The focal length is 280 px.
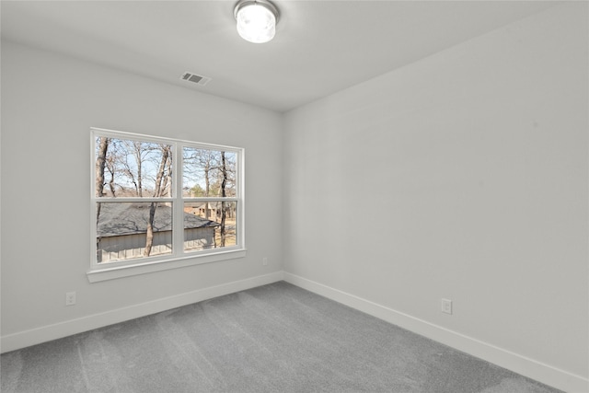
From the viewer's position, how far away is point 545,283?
79.7 inches

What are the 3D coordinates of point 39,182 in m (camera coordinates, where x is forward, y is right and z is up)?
(2.54, -2.32, 0.13)

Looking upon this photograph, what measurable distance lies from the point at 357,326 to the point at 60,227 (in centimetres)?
306

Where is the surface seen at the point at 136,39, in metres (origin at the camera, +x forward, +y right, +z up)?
(2.39, -1.35, 1.35)

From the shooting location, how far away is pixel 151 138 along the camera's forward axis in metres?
3.21

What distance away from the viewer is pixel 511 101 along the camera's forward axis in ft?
7.13

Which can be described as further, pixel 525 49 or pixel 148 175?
pixel 148 175

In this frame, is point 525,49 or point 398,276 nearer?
point 525,49

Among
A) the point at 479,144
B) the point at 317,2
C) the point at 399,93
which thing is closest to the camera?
the point at 317,2

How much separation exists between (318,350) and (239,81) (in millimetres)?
2927

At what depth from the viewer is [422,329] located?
2688 millimetres

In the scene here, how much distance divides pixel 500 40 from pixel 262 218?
3296 millimetres

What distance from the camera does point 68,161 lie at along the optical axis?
269 cm

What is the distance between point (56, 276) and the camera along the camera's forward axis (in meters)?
2.62

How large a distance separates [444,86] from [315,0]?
56.3 inches

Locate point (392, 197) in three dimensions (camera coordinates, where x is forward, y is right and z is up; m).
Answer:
(2.98, 1.05, -0.01)

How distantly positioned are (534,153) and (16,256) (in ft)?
14.1

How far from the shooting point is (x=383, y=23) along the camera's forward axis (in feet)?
7.09

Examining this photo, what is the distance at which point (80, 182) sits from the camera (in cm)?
275

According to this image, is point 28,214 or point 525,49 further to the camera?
point 28,214

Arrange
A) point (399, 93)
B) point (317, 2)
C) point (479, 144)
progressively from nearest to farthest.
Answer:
point (317, 2)
point (479, 144)
point (399, 93)

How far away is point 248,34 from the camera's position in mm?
2090

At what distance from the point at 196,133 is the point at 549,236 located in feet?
11.8
